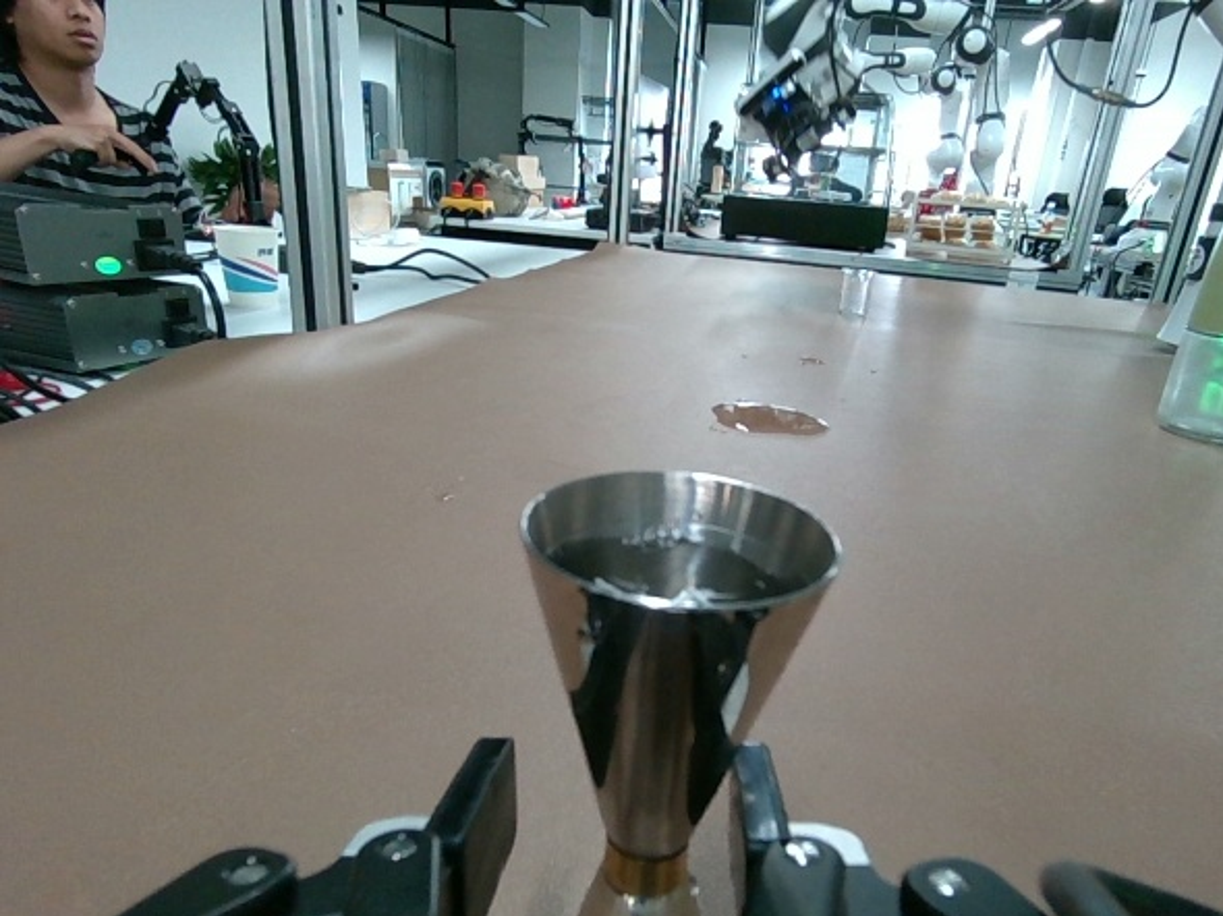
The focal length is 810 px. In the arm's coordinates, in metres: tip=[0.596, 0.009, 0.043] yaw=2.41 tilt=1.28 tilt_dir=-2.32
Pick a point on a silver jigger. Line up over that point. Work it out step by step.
Silver jigger: pixel (678, 581)
Where the gripper would land: (619, 810)
Gap right in the picture ~ 0.008 m
Gap up in the picture ~ -0.016 m (measured parallel to the ground, though from here the point appears above the landing spot)
Picture right, in the arm's axes = (cos(yaw), sin(yaw)) = (cos(2.41), sin(2.41)) = (-0.744, 0.668)
Picture up, in the arm's axes = (-sin(yaw), cos(yaw)) = (-0.668, -0.744)
Move = gap right * picture right + gap up * picture up = 0.008 * (-0.744, 0.668) + (-0.016) * (-0.668, -0.744) = (0.005, 0.017) m
Target = tip + move = (0.596, 0.009) + (0.005, 0.017) = (0.601, 0.026) m
Length of the move = sqrt(0.005**2 + 0.017**2) = 0.018 m
Lined up before the move (within 0.02 m)? 0.018 < 0.02, so yes
